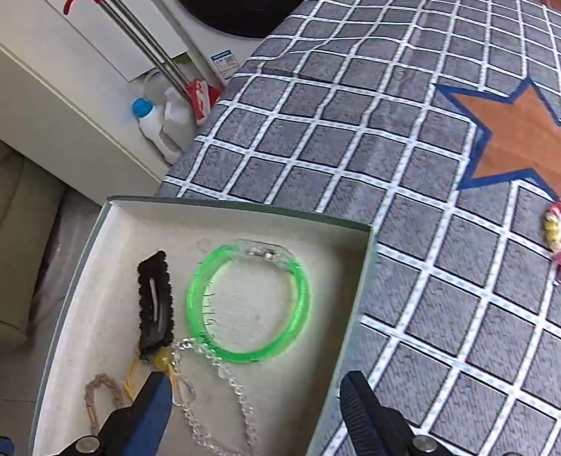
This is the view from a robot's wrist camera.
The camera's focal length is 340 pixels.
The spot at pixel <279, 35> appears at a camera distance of 13 in.
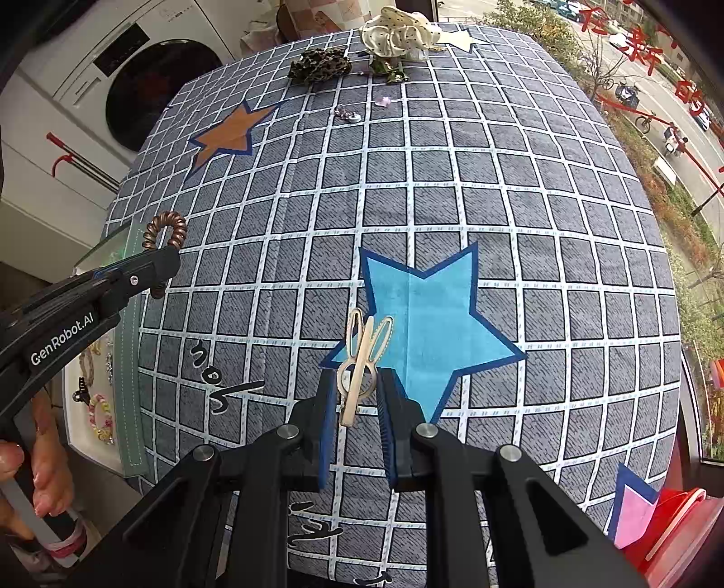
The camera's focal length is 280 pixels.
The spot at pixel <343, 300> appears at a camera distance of 8 in.
